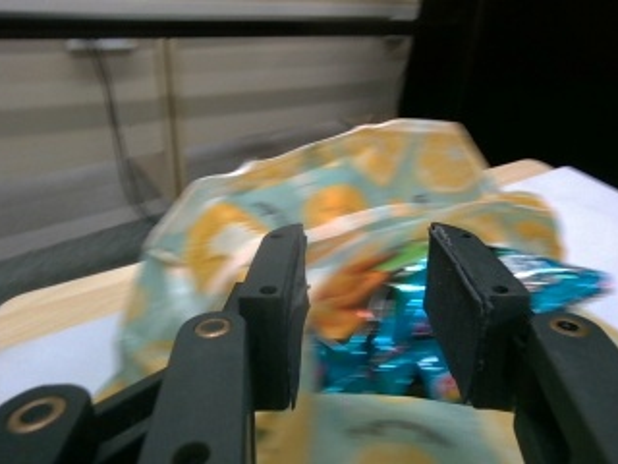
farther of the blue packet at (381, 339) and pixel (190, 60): Pixel (190, 60)
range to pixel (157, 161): 1.442 metres
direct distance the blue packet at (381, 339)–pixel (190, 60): 1.362 metres
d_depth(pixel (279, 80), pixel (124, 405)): 1.496 metres
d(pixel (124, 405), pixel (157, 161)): 1.484 metres
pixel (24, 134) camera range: 1.156 metres
